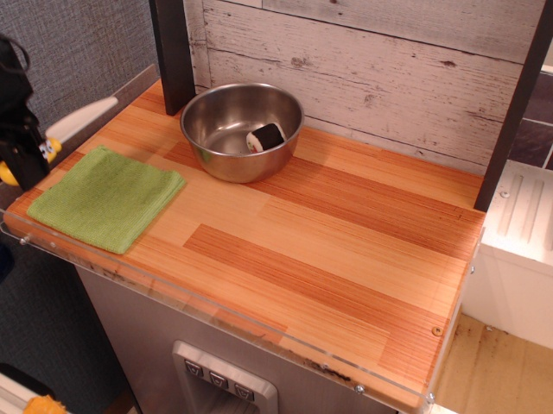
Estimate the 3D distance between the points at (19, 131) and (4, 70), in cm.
4.4
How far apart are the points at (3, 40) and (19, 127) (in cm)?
6.3
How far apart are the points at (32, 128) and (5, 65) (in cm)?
5.1
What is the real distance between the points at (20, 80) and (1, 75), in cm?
1.6
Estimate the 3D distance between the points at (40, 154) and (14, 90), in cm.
5.3
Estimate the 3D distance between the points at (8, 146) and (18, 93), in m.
0.04
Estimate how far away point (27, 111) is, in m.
0.38
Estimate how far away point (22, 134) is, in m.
0.39
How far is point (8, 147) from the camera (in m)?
0.38
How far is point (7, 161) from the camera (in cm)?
39.2
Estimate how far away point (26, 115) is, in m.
0.38
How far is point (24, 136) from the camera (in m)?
0.39
